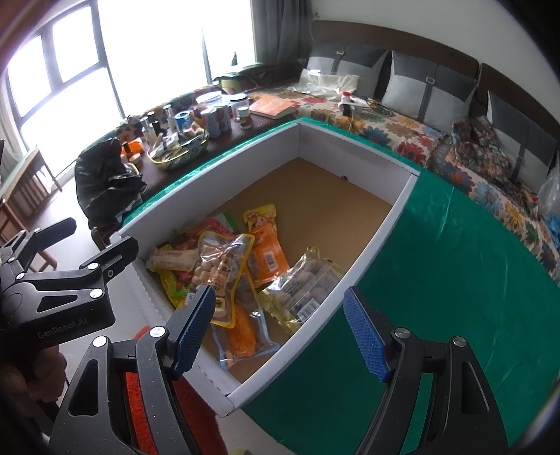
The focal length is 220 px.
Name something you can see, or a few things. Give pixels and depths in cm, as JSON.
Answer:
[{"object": "green tablecloth", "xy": [455, 280], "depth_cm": 29.7}]

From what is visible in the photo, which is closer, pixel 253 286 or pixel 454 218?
pixel 253 286

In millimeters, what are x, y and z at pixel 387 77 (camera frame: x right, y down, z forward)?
(685, -952, 951)

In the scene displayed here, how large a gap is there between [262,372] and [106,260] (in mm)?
159

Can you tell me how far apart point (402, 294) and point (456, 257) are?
0.572 feet

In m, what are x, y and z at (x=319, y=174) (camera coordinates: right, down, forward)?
(0.100, -0.133, 0.488)

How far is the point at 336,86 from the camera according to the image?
42.41 inches

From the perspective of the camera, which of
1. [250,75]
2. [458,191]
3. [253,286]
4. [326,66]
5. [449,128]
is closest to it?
[253,286]

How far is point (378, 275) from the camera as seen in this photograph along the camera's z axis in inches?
12.76

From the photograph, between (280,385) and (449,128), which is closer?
(280,385)

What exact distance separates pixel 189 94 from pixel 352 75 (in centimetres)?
100.8

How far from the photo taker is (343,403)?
20.8 centimetres

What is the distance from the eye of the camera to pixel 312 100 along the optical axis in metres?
1.040

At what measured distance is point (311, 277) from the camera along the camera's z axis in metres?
0.276

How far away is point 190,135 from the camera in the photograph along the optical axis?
68.9cm

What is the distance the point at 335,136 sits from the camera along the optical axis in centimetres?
42.5

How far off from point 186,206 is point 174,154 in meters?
0.402

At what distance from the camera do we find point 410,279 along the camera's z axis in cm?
31.3
